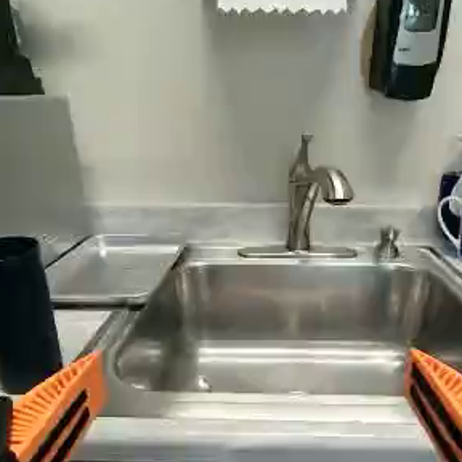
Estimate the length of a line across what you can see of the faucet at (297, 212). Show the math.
Real span ≈ 20.9 cm
Edges: (297, 153), (297, 254)
Apparent span = 254 - 153 = 101 px
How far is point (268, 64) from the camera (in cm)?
80.3
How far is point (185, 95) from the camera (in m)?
0.832
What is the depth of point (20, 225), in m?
0.643
